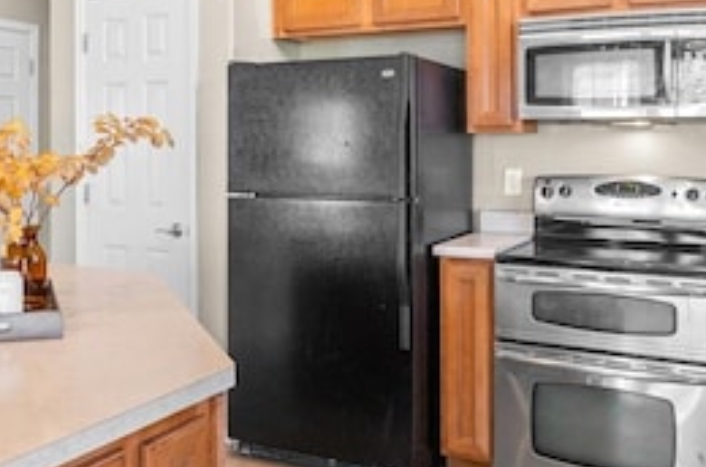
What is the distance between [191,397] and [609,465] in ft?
6.67

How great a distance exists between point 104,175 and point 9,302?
2.28 metres

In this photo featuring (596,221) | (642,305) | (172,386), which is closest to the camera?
(172,386)

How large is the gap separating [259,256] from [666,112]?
5.36 feet

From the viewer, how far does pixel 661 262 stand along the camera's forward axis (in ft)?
10.3

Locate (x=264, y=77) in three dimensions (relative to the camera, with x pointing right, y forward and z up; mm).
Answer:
(-362, 3363, 635)

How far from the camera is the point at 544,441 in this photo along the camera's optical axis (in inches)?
126

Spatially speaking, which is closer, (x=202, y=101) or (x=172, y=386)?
(x=172, y=386)

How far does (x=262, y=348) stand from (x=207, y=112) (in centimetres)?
105

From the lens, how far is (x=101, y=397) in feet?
4.52

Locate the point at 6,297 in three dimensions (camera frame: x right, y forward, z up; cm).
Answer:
(-72, 174, -13)

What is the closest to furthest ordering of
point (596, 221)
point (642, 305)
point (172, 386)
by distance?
point (172, 386), point (642, 305), point (596, 221)

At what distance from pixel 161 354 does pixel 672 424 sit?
2.02 metres

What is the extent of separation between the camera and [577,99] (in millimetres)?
3297

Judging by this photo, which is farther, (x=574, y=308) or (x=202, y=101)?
(x=202, y=101)

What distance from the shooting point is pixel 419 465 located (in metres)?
3.34

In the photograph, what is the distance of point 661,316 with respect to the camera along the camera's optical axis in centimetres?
299

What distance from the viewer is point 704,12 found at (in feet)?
10.2

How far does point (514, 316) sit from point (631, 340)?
399mm

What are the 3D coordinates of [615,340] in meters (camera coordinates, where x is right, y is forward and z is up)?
(0.89, 3.07, -0.35)

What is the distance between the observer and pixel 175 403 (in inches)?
57.5

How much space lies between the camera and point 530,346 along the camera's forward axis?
3.19 meters

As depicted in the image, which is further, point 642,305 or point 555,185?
point 555,185
